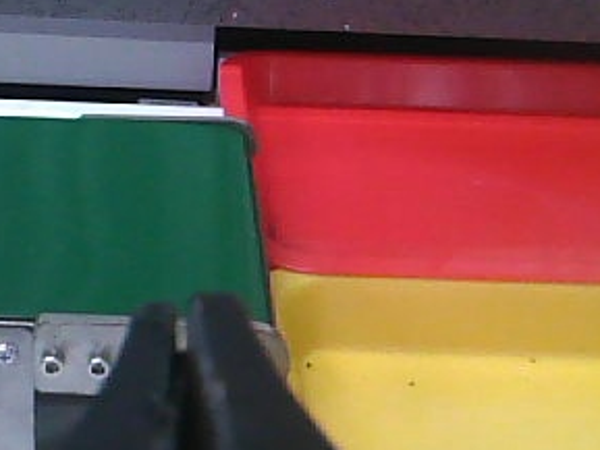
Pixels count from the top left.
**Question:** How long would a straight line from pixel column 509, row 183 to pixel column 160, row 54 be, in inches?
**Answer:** ~8.8in

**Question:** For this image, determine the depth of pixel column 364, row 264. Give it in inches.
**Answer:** ~17.2in

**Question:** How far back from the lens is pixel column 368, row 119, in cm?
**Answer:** ~64.2cm

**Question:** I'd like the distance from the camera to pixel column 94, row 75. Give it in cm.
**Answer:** ~63.7cm

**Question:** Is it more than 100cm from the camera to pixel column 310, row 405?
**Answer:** No

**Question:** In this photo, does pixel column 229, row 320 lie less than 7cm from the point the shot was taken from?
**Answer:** No

